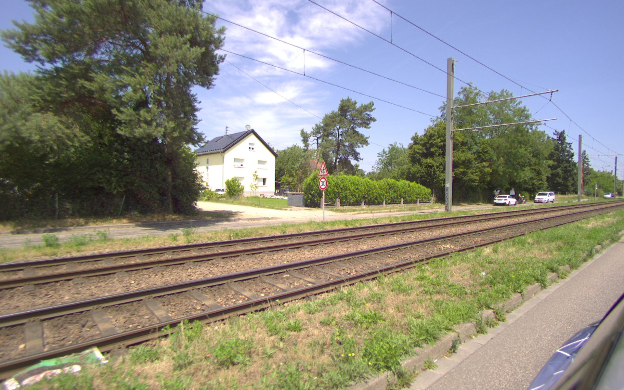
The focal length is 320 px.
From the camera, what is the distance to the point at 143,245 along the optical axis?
9407 mm

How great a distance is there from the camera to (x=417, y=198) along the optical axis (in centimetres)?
3476

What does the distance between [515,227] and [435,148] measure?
2238 cm

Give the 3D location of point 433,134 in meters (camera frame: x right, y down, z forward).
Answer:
(15.47, -6.71, 39.73)

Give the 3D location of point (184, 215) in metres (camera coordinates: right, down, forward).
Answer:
(-6.91, 1.32, 18.00)

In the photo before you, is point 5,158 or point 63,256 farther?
point 5,158

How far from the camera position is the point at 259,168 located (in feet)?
180

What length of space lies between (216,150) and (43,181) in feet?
122

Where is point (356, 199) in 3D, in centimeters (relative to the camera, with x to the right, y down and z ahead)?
(418, 69, 2802)

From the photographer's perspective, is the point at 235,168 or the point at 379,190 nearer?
the point at 379,190

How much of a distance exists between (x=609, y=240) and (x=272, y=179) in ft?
163

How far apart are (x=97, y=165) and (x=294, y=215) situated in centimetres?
1166

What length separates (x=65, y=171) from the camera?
1525 centimetres

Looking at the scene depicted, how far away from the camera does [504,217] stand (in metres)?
21.2

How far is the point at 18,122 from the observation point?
1138 cm

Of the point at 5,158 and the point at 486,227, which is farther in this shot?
the point at 486,227

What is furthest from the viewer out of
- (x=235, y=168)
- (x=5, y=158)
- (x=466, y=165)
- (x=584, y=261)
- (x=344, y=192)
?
(x=235, y=168)

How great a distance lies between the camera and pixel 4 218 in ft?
45.7

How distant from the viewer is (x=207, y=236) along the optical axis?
1088 cm

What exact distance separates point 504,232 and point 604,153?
5344 centimetres

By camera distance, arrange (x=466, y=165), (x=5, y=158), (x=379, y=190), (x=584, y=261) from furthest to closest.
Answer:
1. (x=466, y=165)
2. (x=379, y=190)
3. (x=5, y=158)
4. (x=584, y=261)

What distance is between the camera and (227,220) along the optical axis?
18160 mm

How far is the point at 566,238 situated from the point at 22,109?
18.6 metres
